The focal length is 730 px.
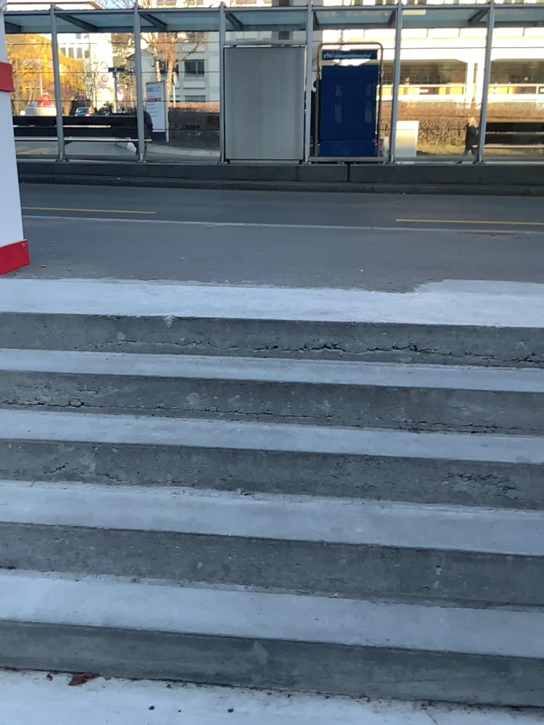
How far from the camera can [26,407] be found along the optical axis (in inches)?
111

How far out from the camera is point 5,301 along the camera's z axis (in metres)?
3.22

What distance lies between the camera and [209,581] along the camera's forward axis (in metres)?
2.33

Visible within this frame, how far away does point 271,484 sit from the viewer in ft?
8.35

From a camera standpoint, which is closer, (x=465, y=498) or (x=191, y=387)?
(x=465, y=498)

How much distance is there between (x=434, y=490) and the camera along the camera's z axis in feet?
8.22

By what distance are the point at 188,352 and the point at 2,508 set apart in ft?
3.04

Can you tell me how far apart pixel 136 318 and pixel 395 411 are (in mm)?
1151

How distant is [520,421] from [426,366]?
1.29ft

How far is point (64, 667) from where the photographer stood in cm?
219

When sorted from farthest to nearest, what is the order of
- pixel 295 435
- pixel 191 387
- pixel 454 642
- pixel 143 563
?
pixel 191 387 → pixel 295 435 → pixel 143 563 → pixel 454 642

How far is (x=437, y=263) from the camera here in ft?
13.5

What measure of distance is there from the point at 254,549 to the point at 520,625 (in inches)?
32.4

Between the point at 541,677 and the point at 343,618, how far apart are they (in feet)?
1.84

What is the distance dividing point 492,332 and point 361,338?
0.52m

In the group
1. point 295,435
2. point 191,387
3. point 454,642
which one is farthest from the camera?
point 191,387

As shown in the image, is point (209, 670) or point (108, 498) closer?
point (209, 670)

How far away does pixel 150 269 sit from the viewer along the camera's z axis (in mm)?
3759

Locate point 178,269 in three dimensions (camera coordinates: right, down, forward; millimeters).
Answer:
(-486, -480, 3769)

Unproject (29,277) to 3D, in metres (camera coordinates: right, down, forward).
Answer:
(-1.21, -0.43, 3.64)

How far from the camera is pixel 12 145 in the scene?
412 cm

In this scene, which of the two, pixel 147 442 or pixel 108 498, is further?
pixel 147 442

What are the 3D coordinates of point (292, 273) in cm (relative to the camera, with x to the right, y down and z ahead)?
(10, -46, 373)
